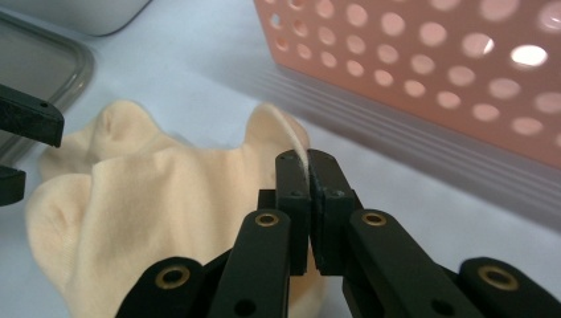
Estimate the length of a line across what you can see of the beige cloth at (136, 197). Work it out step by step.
True span ≈ 12.4 cm
Edge pixels: (37, 259), (277, 109)
Span in the image = sqrt((277 - 37)^2 + (259 - 109)^2) = 283 px
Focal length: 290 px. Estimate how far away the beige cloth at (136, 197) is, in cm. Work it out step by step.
Depth = focal length * true span / span in the image = 290 * 12.4 / 283 = 12.7 cm
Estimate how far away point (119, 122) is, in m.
0.183
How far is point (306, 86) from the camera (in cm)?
17.3
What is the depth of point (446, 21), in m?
0.098
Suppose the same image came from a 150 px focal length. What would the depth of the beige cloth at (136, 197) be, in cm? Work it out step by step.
Depth = focal length * true span / span in the image = 150 * 12.4 / 283 = 6.6 cm
